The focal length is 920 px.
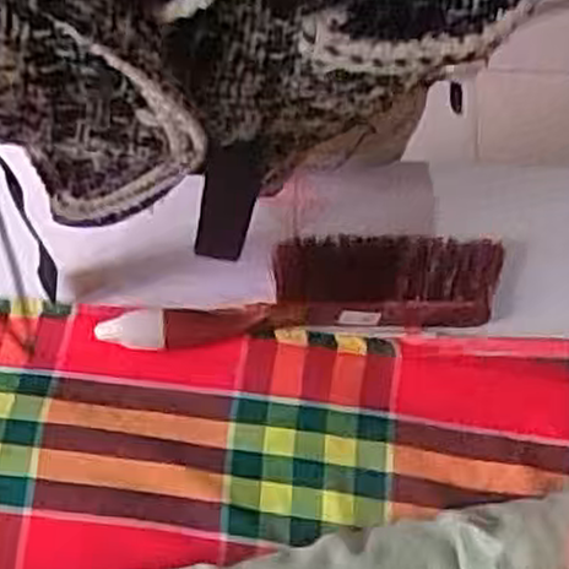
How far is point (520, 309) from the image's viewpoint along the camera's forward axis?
755 millimetres

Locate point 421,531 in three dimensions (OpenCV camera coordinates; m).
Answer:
(0.082, 0.149, 0.545)

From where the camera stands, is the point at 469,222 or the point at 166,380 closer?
the point at 166,380

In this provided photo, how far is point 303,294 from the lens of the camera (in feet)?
2.364

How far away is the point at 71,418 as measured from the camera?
668 mm

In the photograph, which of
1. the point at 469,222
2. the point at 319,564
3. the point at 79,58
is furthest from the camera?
the point at 469,222

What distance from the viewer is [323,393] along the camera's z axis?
692 mm

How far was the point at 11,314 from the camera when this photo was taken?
716mm

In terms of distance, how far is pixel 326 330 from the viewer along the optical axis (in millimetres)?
714

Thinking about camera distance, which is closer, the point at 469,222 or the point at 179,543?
the point at 179,543

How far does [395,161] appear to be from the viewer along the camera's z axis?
80.7 cm

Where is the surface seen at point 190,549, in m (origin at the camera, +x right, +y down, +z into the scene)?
(-0.065, 0.184, 0.626)

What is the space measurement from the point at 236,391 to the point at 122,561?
14.8 centimetres

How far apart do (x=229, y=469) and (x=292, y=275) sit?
161 mm

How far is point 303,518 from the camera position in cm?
63.6

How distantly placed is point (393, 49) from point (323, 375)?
0.433 m

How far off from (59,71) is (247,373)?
42.6cm

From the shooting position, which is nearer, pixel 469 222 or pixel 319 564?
pixel 319 564

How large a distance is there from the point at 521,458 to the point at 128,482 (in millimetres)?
285

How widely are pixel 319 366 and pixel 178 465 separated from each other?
132 millimetres

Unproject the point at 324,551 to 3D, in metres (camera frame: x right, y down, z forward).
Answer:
(0.024, 0.159, 0.540)

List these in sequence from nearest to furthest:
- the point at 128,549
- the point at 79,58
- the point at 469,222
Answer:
the point at 79,58 < the point at 128,549 < the point at 469,222

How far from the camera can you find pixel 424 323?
28.47 inches
